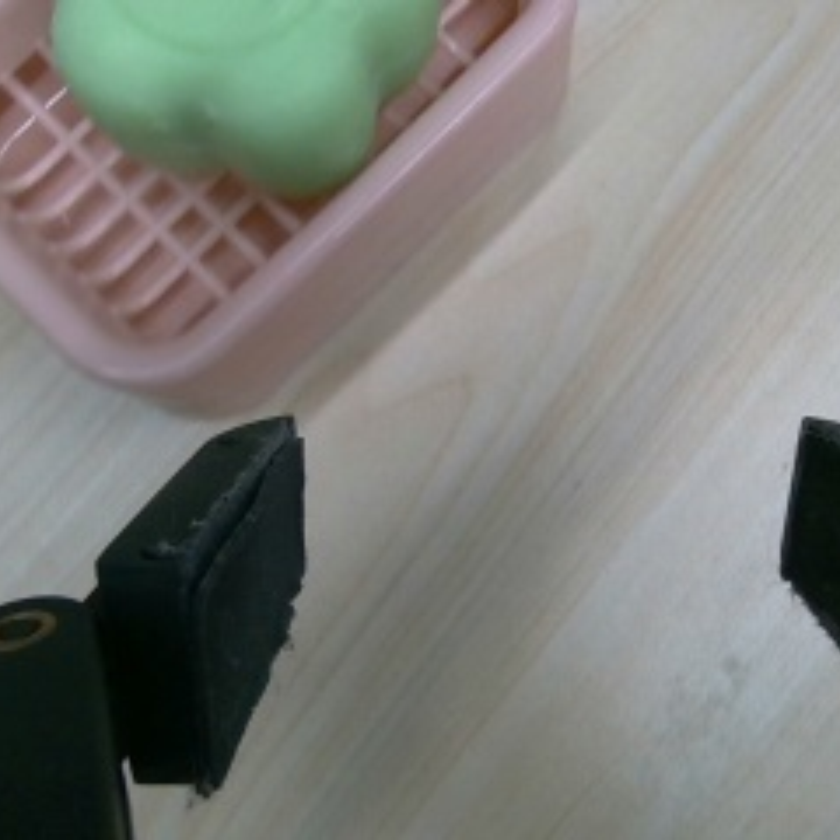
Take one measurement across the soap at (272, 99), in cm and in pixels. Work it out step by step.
Real size ≈ 5.1 cm
Opposite edges: (75, 99), (390, 99)
Size in pixels = 390 - 75 = 315 px
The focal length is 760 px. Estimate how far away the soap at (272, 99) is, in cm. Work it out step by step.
Depth = focal length * real size / size in pixels = 760 * 5.1 / 315 = 12.3 cm
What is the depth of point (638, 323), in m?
0.167
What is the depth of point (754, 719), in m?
0.159
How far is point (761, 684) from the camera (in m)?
0.160
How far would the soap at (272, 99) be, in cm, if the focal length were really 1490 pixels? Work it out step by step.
Depth = focal length * real size / size in pixels = 1490 * 5.1 / 315 = 24.1 cm
